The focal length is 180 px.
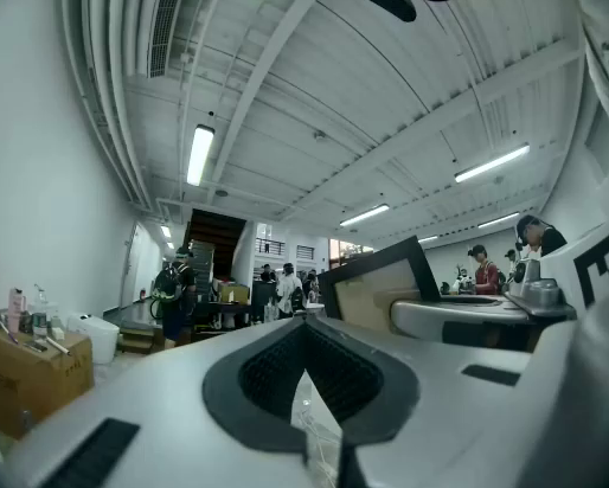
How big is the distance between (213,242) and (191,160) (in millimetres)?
2797

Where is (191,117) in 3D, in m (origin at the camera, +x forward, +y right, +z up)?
(1.500, -1.246, 1.374)

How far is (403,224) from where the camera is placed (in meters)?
4.612

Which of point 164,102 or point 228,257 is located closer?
point 164,102

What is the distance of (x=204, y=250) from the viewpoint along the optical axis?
10.829 ft

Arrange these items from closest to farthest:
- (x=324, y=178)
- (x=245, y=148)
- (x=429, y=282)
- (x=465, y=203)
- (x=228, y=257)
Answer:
(x=429, y=282)
(x=245, y=148)
(x=324, y=178)
(x=465, y=203)
(x=228, y=257)

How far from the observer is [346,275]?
176mm

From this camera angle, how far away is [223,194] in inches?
99.53

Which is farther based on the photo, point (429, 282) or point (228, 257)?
point (228, 257)

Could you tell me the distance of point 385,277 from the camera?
0.154 meters

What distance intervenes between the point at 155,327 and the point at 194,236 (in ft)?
7.355

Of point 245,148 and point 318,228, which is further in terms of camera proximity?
point 318,228

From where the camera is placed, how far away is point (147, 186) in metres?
2.641

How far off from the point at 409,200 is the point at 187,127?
396.5 centimetres

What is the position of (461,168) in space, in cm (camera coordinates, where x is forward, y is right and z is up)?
(220.0, 253.2, 116.7)

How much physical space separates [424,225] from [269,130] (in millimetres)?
4929

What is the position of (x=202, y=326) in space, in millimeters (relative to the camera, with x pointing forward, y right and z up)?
(2684, -1731, -1427)

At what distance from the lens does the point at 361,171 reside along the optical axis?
2.249 m

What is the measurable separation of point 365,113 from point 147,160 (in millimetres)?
3098

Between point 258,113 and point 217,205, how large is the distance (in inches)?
93.59

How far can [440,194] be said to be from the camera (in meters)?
2.957

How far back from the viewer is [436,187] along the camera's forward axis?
279.7cm

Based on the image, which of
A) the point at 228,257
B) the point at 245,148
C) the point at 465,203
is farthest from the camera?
the point at 228,257
